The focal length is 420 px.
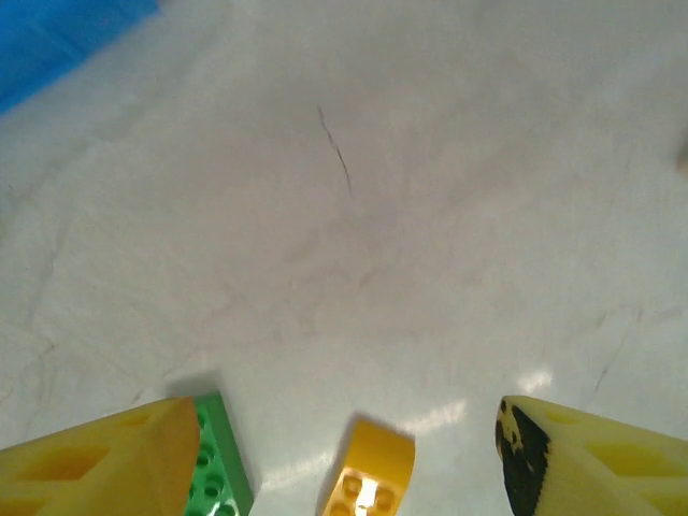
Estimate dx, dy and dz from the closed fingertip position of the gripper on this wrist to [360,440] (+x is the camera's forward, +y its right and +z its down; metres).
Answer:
(0.116, 0.009, 0.055)

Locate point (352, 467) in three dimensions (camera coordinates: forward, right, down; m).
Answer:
(0.203, 0.006, 0.100)

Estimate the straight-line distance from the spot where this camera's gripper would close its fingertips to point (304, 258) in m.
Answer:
0.125

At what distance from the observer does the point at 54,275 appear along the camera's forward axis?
0.224 meters

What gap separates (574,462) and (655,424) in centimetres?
18.9

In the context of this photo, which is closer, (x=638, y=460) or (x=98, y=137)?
(x=638, y=460)

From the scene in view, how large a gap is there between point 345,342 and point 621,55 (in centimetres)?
18.5

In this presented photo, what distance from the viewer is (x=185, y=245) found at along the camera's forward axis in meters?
0.216

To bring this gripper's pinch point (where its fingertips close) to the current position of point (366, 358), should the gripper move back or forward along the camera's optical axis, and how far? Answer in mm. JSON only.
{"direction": "forward", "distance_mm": 119}

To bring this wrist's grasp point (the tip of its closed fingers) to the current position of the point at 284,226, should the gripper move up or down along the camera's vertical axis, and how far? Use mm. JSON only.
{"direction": "up", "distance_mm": 52}

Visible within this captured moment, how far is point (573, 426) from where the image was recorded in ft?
0.242

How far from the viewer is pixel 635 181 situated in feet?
0.636

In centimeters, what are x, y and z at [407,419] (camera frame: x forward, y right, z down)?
(21.3, 3.5, 8.1)

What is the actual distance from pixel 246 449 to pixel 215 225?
11.9 centimetres

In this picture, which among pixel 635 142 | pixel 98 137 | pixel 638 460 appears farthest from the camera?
pixel 98 137

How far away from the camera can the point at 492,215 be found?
201 millimetres

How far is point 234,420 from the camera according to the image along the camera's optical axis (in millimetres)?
221

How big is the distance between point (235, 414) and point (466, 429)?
0.118 metres

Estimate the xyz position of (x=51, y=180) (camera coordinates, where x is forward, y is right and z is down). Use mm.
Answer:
(220, -151, -42)

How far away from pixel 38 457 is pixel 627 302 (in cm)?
22.7

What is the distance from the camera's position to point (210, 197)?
213 mm

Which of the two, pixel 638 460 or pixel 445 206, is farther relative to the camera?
pixel 445 206

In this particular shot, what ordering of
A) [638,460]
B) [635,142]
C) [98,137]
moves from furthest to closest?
[98,137] > [635,142] > [638,460]

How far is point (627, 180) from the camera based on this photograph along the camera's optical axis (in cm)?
19.4

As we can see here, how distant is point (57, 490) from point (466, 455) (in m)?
0.197

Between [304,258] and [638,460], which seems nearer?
[638,460]

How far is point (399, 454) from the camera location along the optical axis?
20.7 centimetres
